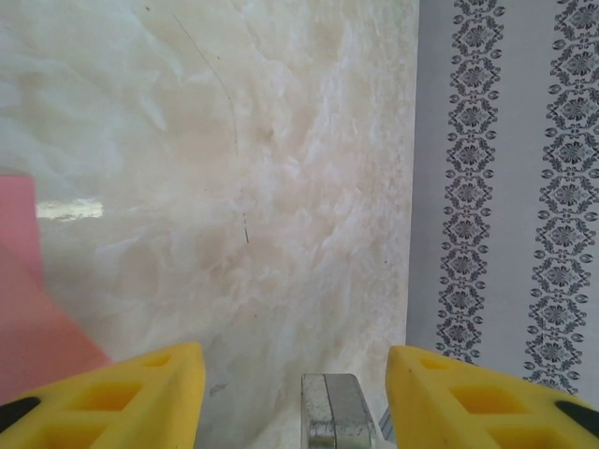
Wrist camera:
Q1. So how far away from us is the paper near 29,326 in this picture? Report lengths in m.
A1. 0.122 m

Q2. Distance of the banded wall near 504,188 from the lens? Report lengths in m.
A2. 0.559 m

Q3. Range to point 439,237? Report lengths in m.
A3. 0.606 m

Q4. Find the distance between point 94,262 and the camera. Report lengths in m.
A4. 0.140 m

